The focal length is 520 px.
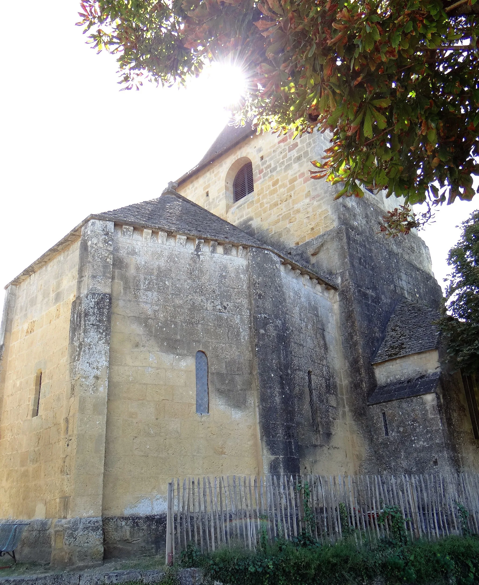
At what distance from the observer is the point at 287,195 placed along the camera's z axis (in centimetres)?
1673

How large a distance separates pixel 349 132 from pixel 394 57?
0.83 meters

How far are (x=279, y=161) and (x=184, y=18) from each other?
10.7 meters

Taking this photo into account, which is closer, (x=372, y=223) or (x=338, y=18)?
(x=338, y=18)

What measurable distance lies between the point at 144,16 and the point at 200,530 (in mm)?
7436

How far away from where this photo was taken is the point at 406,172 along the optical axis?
5.91 meters

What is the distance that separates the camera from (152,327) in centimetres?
1036

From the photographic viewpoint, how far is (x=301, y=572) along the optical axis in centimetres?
761

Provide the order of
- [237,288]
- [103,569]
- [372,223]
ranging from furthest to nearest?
[372,223] → [237,288] → [103,569]

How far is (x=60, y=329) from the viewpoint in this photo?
10648mm

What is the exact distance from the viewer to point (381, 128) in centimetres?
546

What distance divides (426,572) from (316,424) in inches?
162

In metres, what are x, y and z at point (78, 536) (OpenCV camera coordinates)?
(-2.50, 3.80, 8.12)

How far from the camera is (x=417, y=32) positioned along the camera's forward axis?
5.09 metres

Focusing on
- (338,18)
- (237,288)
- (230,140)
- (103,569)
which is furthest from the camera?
(230,140)

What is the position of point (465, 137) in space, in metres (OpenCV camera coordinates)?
(2.54, -1.74, 5.85)

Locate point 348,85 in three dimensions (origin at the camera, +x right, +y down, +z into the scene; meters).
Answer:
(1.16, -2.19, 5.54)

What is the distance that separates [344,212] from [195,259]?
19.6ft

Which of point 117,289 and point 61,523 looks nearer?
point 61,523

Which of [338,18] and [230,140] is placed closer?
[338,18]

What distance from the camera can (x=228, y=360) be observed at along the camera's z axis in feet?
35.7

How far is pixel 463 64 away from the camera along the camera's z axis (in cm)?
571

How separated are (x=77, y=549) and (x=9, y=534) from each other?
1.89m
